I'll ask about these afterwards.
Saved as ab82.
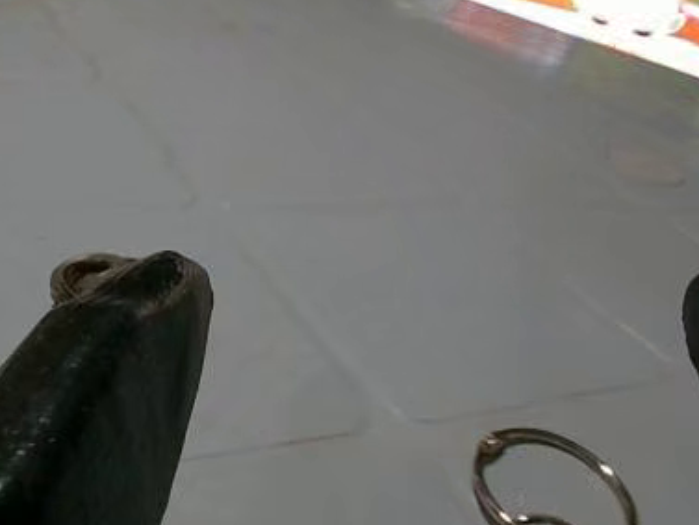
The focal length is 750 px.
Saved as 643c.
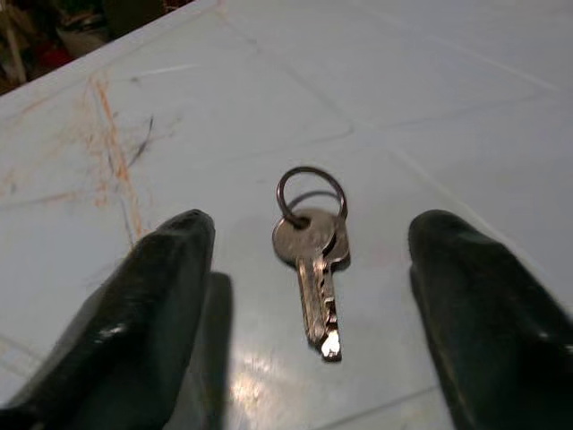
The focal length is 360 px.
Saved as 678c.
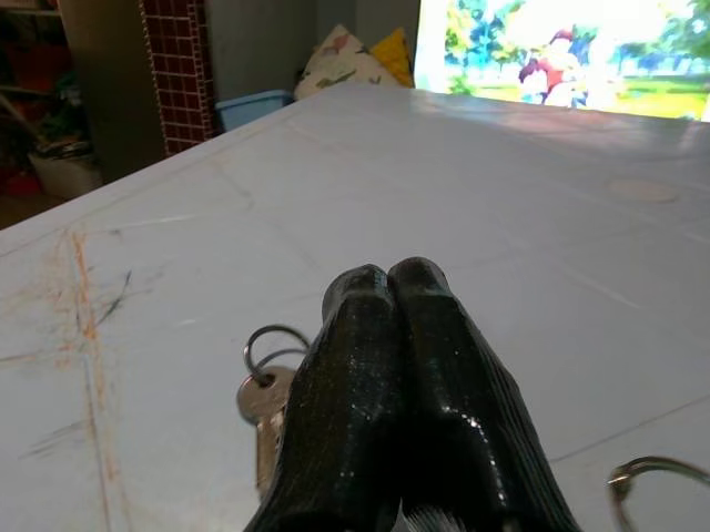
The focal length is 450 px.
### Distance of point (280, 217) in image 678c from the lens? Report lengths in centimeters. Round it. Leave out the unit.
29

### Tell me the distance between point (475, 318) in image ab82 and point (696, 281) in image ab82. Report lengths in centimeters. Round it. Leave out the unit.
14

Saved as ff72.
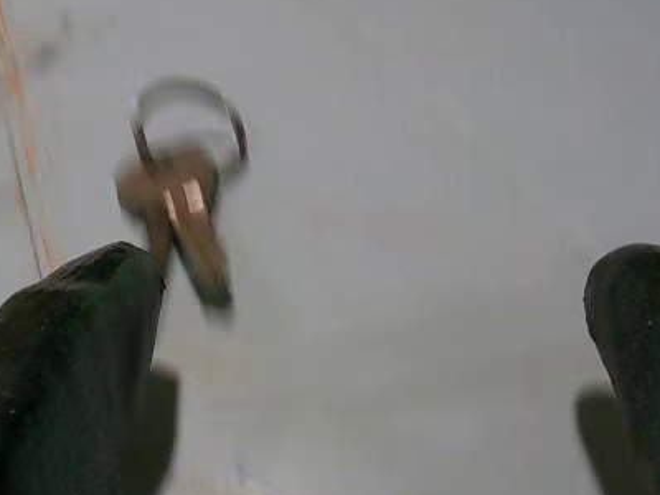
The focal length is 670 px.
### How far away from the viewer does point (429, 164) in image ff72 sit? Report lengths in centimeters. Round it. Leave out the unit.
18

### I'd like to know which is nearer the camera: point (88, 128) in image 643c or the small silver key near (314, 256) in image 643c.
small silver key near (314, 256) in image 643c

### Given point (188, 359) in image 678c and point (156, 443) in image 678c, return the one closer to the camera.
point (156, 443) in image 678c

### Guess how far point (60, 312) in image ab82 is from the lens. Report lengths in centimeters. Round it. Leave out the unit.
8

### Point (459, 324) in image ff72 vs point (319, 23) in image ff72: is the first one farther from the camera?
no

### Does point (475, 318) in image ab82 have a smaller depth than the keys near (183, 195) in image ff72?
no

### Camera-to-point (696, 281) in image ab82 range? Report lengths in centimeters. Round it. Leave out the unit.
10

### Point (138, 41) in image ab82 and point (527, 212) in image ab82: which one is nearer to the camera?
point (527, 212) in image ab82

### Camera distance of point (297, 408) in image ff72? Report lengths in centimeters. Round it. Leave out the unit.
12

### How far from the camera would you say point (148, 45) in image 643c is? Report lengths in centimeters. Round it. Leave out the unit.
26

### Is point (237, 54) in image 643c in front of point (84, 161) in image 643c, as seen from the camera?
no

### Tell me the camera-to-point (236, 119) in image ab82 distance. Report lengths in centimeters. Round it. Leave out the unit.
34

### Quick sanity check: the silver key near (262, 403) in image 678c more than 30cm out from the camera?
no

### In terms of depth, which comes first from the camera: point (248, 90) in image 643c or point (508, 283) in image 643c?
point (508, 283) in image 643c

